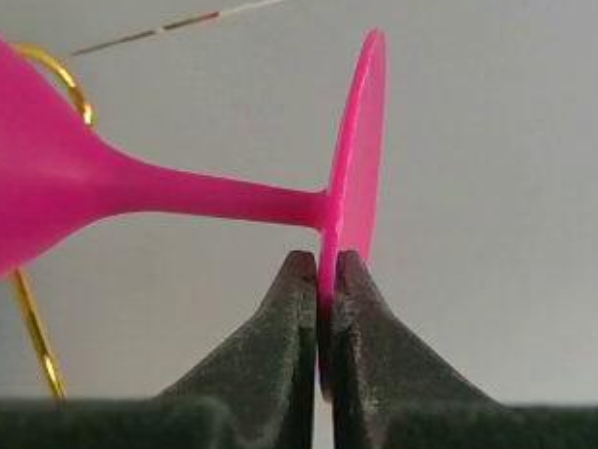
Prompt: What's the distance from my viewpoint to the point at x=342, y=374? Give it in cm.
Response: 8.6 centimetres.

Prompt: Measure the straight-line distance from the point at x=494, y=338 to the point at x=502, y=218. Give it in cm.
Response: 7.3 centimetres.

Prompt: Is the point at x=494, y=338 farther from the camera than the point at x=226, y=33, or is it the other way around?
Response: The point at x=226, y=33.

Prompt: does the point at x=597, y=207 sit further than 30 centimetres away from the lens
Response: Yep.

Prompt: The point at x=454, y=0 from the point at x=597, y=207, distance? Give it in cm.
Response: 17.3 centimetres.

